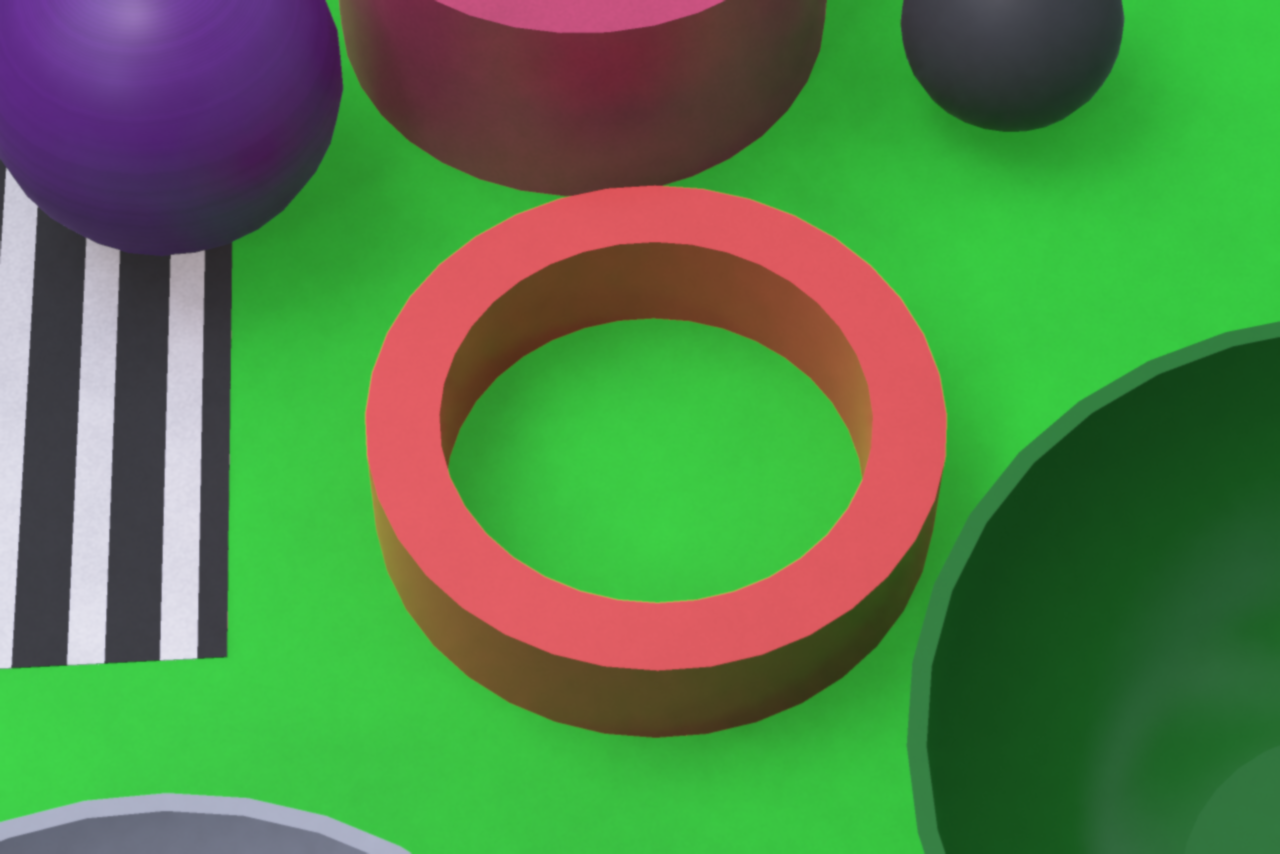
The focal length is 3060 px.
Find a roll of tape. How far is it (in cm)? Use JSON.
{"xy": [666, 277], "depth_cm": 56.6}
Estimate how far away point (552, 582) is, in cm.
51.8
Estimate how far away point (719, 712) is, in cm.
52.3
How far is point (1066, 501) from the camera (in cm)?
50.3
